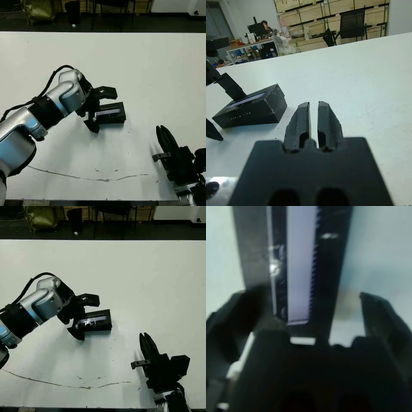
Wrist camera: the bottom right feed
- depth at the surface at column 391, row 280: 4.8 in
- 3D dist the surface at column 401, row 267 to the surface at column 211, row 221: 6.0 in
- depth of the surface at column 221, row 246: 4.5 in
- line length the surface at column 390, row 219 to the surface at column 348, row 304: 2.8 in
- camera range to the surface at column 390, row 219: 4.3 in
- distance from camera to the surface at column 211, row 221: 4.3 in
